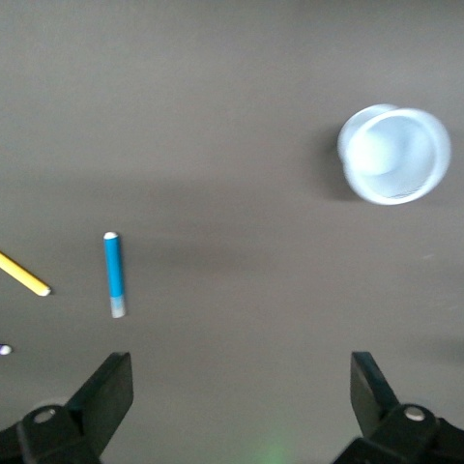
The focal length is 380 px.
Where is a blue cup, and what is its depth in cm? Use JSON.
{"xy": [394, 155], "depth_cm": 43.3}
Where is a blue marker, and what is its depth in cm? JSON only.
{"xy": [114, 275], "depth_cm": 52.8}
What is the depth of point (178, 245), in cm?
51.1
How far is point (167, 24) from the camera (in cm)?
41.9
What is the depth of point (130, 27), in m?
0.42
